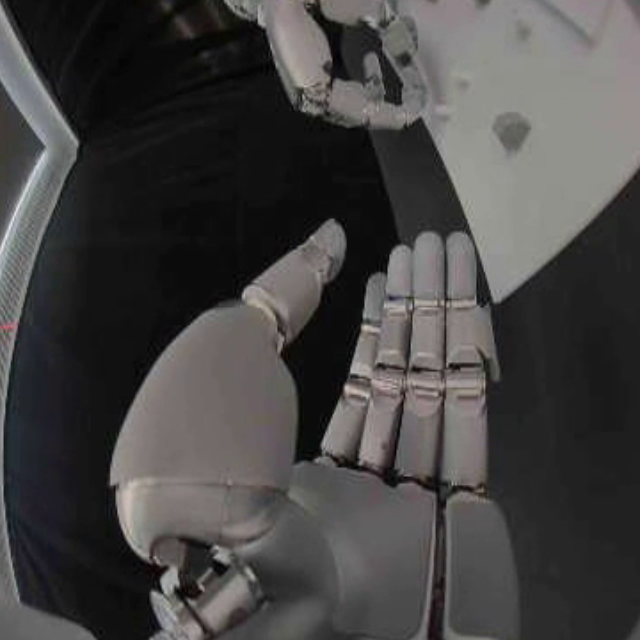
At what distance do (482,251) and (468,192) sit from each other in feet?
0.154

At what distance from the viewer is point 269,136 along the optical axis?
980 mm

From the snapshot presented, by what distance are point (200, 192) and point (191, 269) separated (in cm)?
31.9

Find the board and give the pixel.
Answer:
(573,59)

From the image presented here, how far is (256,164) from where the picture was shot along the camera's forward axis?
0.901m

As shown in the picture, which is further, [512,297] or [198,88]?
[198,88]

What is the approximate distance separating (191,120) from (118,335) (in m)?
1.042

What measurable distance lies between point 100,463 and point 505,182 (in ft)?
3.034

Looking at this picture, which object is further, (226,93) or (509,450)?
(226,93)

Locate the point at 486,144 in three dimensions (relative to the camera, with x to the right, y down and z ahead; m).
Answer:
(0.141, -0.118, 0.157)

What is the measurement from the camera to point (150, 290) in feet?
2.265

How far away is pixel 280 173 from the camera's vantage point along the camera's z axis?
0.883m

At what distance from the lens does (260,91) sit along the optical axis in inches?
45.34

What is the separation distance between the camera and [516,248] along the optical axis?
0.148m

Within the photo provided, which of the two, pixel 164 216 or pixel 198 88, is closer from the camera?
pixel 164 216

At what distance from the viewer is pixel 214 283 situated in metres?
0.704

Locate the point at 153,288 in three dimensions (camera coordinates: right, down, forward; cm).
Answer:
(-55.4, -8.6, 69.4)

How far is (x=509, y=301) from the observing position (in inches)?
6.39
